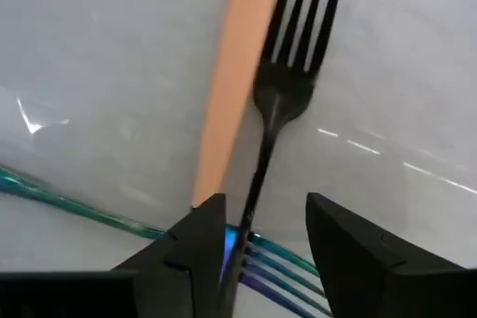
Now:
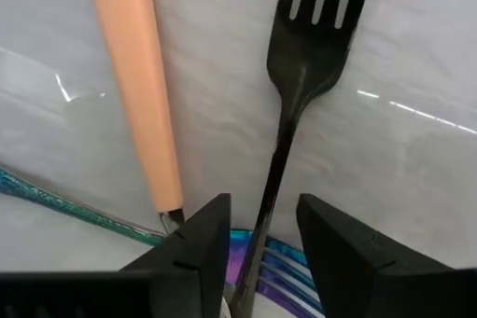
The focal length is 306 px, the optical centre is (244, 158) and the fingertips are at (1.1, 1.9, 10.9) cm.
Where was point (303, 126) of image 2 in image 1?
[279, 142]
